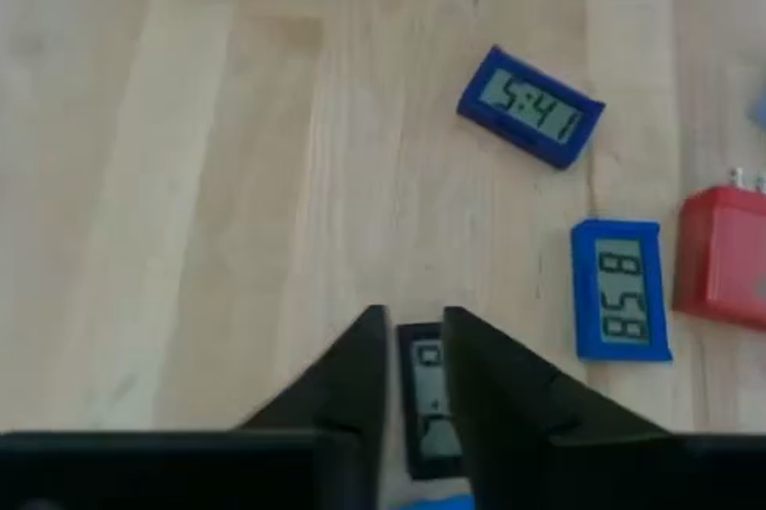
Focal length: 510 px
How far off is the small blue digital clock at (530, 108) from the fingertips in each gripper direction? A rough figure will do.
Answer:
right: 7 centimetres, up: 3 centimetres, forward: 15 centimetres
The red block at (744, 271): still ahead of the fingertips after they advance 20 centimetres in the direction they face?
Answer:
no
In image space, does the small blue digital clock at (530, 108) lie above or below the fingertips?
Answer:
above
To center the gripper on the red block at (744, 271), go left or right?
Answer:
right
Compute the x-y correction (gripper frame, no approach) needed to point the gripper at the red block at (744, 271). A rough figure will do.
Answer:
right: 15 centimetres, down: 3 centimetres
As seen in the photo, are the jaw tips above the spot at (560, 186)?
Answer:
no
